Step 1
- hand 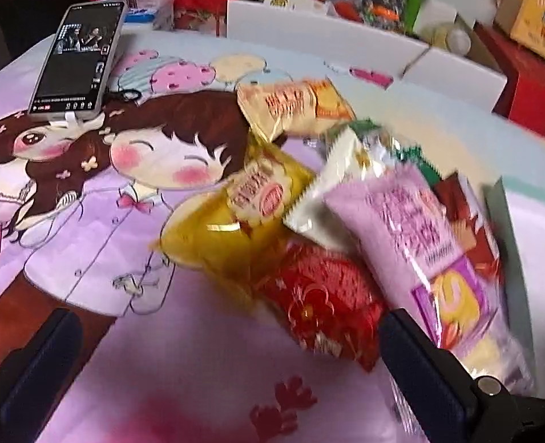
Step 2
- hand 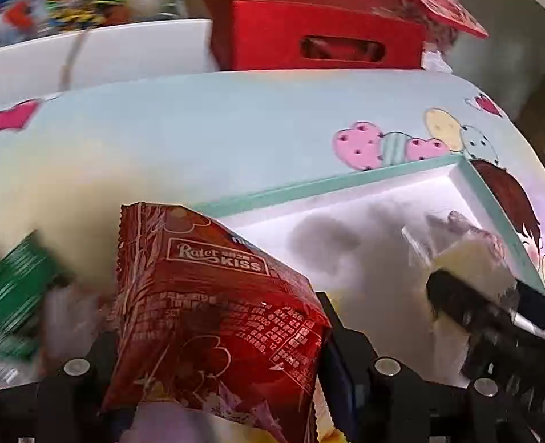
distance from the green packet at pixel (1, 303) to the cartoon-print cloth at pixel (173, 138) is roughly 17.8 centimetres
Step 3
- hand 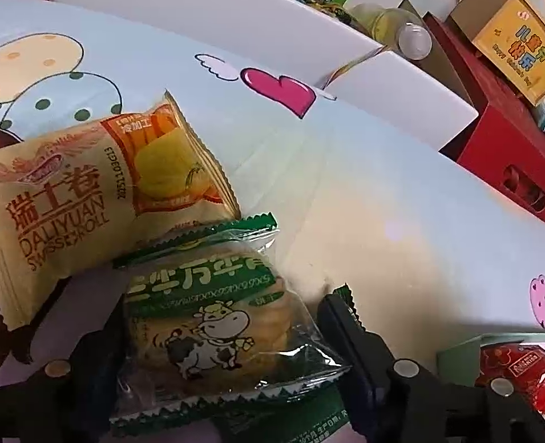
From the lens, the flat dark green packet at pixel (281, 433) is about 10.1 centimetres away.
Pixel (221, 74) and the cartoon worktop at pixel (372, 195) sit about 11.8 centimetres from each other.
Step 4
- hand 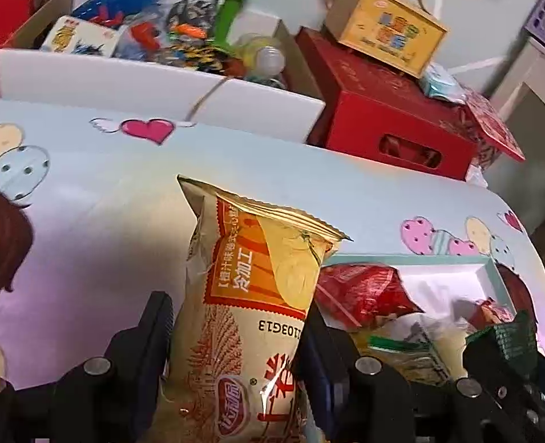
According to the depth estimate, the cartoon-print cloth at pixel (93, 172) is 26.8 centimetres from the camera.
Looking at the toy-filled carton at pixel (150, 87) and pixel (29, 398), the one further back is the toy-filled carton at pixel (150, 87).
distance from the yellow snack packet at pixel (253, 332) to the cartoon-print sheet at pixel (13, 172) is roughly 26.6 centimetres
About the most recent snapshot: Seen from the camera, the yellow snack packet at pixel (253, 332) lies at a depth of 8.7 centimetres.
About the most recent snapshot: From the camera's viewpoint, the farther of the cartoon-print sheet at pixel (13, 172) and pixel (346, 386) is the cartoon-print sheet at pixel (13, 172).
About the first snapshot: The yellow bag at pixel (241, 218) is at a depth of 17.9 centimetres.
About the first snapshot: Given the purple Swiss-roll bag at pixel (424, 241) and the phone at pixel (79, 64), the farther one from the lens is the phone.
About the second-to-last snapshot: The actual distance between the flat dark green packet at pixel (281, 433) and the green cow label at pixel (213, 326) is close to 4.5 centimetres.
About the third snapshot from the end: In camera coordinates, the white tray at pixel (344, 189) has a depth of 25.9 centimetres.
